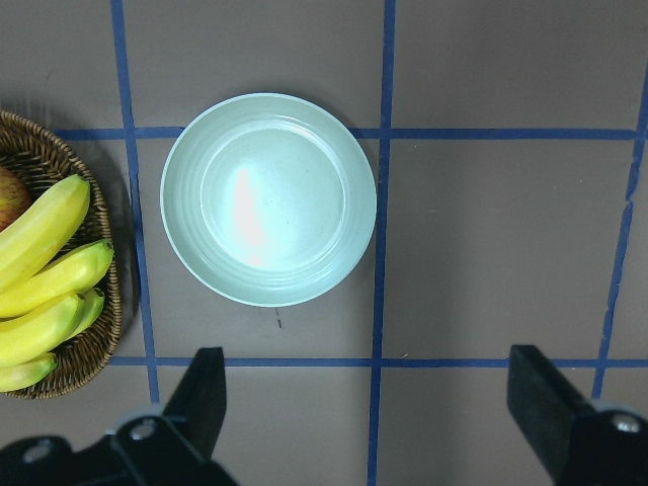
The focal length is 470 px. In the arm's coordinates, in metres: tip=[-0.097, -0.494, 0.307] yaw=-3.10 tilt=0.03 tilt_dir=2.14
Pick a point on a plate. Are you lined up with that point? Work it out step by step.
Plate: pixel (268, 187)
Going straight down, the gripper lands at: (346, 210)
Gap right in the picture ≈ -0.074 m
Gap up in the picture ≈ 0.022 m
Picture right, in the arm's axes = (cos(yaw), sin(yaw)) = (cos(-3.10), sin(-3.10)) = (-0.999, -0.042)
Picture up, in the arm's axes = (-sin(yaw), cos(yaw)) = (0.042, -0.999)
Move = gap right · picture right + gap up · picture up = -0.074 · (-0.999, -0.042) + 0.022 · (0.042, -0.999) = (0.075, -0.019) m
Goal = tip + move = (-0.097, -0.494) + (0.075, -0.019) = (-0.022, -0.513) m
Length of the move = √(0.075² + (-0.019)²) = 0.077 m
Lined up (within 0.02 m)? 0.077 ≥ 0.02, so no
